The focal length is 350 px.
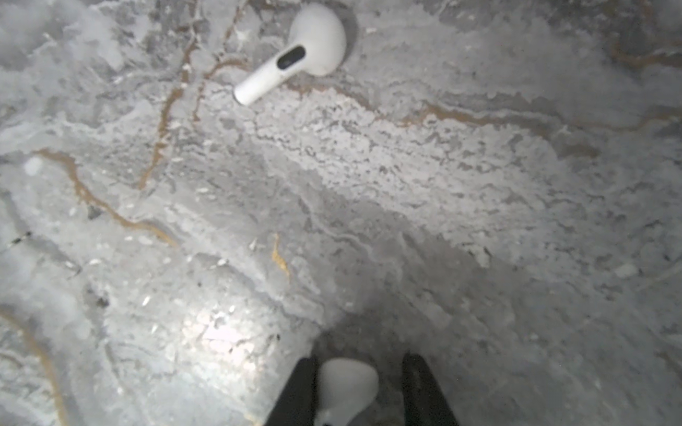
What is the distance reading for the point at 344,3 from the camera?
0.304 feet

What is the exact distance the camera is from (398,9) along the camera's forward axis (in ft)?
0.301

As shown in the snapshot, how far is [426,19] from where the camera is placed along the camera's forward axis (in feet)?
0.300

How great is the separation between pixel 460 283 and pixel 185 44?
0.325ft

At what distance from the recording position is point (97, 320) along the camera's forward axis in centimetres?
10.6

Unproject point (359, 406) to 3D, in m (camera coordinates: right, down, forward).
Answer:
(0.005, 0.047, 0.096)

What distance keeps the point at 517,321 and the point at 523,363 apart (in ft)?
0.036

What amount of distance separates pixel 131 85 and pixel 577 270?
133 mm

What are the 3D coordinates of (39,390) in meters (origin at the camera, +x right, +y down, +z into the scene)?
(-0.085, 0.046, 0.109)

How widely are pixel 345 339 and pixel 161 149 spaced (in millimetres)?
72

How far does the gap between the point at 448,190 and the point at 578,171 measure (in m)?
0.036

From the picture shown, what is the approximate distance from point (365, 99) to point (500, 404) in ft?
0.288

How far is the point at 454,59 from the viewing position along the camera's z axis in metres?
0.092

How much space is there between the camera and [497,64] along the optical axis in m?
0.091

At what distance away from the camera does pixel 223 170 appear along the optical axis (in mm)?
99

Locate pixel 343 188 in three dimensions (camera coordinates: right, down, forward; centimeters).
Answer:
(0.1, -0.7, 9.8)

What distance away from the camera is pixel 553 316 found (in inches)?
3.81

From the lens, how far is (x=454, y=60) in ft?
0.302
